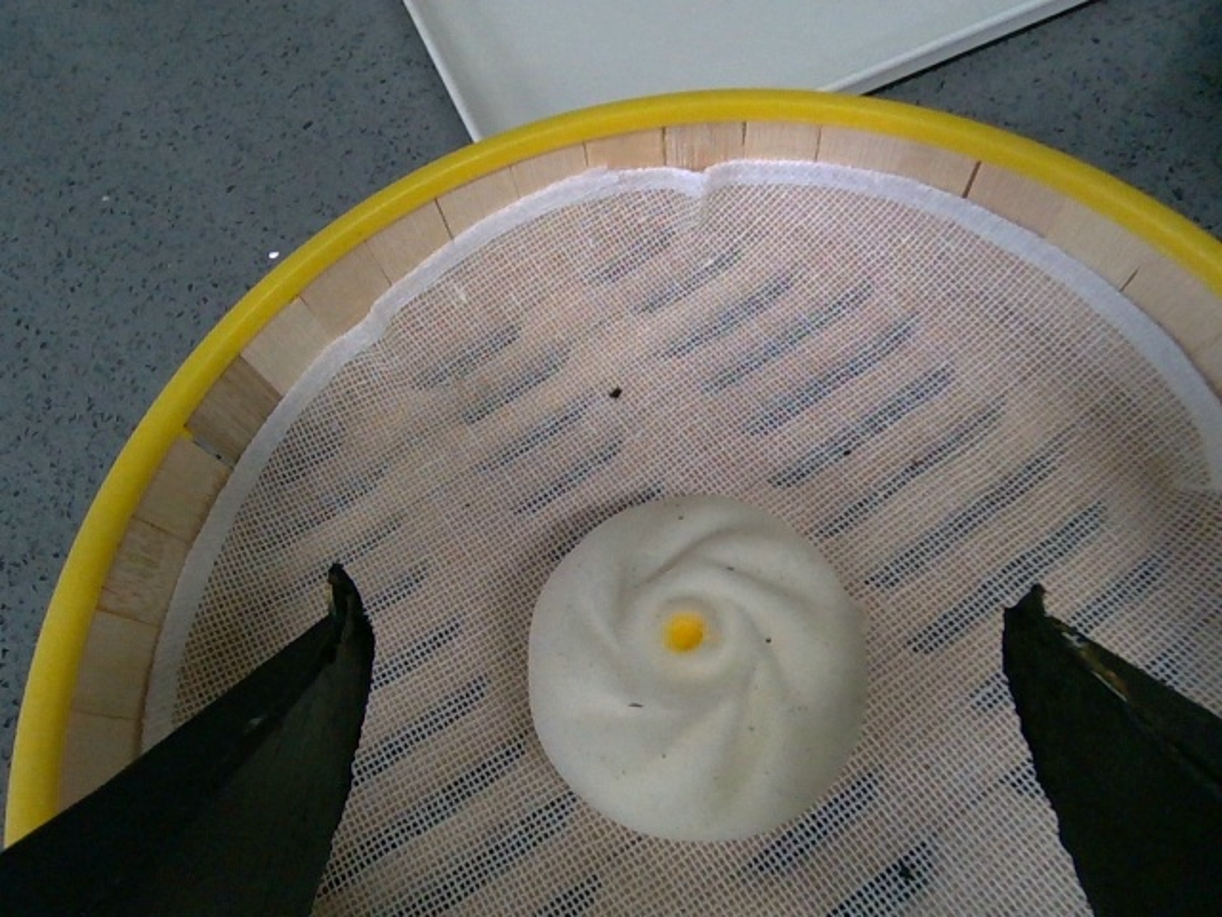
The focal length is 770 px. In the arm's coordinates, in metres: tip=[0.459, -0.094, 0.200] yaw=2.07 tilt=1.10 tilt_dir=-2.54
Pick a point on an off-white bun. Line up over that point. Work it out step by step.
Off-white bun: at (715, 740)
Spot straight below the gripper: (684, 659)
Error right in the image ≈ 0.004 m
Error up in the image ≈ -0.011 m
Image right, in the arm's axes = (cos(yaw), sin(yaw)) = (cos(2.07), sin(2.07)) = (-0.479, 0.878)
Image up, in the arm's axes = (-sin(yaw), cos(yaw)) = (-0.878, -0.479)
Move = error right × image right + error up × image up = 0.004 × (-0.479, 0.878) + (-0.011) × (-0.878, -0.479) = (0.008, 0.009) m
Target = tip + move = (0.459, -0.094) + (0.008, 0.009) = (0.467, -0.085) m
Length of the move = √(0.008² + 0.009²) = 0.012 m
Lined up already (within 0.02 m)? 0.012 < 0.02, so yes
